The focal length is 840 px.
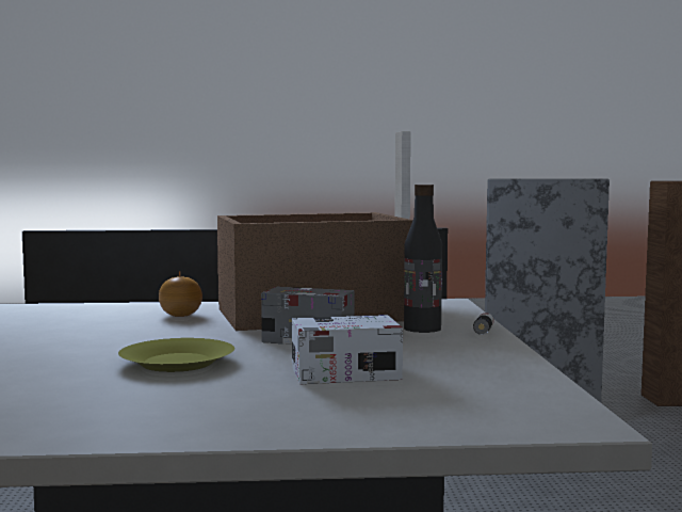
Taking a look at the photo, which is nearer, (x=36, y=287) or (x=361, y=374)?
(x=361, y=374)

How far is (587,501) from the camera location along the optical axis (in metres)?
2.479

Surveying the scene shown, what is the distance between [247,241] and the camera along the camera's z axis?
1331 mm

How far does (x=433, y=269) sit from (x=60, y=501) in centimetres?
112.4

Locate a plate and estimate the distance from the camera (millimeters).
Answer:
(176, 353), 1172 millimeters

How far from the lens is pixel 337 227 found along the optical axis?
1.368 m

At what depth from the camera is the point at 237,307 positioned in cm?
133.8

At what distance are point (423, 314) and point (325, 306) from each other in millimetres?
185

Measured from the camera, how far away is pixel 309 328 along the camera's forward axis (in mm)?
1036

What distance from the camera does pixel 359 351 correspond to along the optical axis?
103.5 centimetres

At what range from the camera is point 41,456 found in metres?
0.785

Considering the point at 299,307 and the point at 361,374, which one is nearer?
the point at 361,374

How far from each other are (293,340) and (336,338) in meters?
0.079

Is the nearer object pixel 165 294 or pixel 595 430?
pixel 595 430

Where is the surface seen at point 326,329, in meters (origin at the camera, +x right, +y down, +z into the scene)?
(-0.018, 0.089, 1.030)

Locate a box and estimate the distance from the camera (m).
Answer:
(299, 306), 1.233 m

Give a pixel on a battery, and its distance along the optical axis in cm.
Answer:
[483, 323], 130.8 cm

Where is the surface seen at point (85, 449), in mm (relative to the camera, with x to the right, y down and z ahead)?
(-242, 183, 801)

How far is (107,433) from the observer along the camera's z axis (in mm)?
847

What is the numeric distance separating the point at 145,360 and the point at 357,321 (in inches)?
11.61

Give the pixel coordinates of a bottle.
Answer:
(423, 267)
